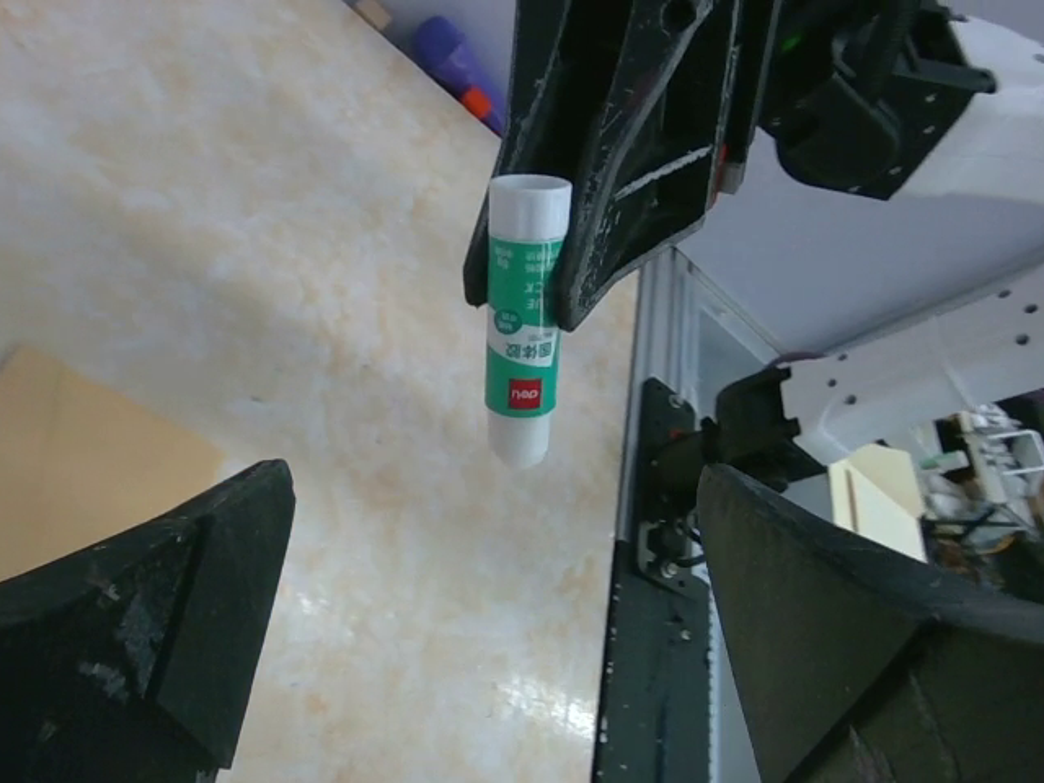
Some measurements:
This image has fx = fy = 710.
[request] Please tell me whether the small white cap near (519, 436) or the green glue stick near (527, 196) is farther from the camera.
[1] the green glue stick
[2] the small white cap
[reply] 2
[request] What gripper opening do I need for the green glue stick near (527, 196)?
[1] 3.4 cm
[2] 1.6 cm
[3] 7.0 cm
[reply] 2
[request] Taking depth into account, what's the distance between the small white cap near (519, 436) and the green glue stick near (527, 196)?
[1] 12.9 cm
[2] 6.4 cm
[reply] 2
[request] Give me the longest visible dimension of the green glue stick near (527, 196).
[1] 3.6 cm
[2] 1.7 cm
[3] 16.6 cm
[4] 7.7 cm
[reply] 4
